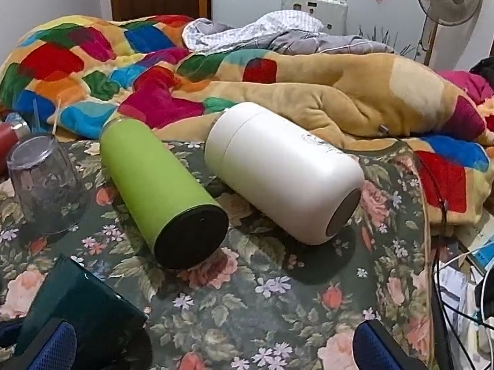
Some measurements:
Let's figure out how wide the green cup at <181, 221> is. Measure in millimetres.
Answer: approx. 59 mm
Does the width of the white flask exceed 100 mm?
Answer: no
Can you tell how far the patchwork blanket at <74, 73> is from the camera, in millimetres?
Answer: approx. 703 mm
